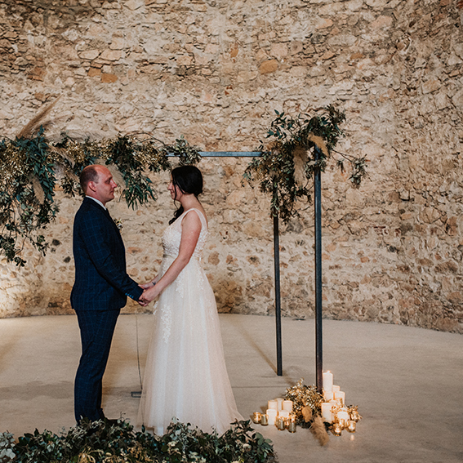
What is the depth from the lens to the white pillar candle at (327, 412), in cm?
313.7
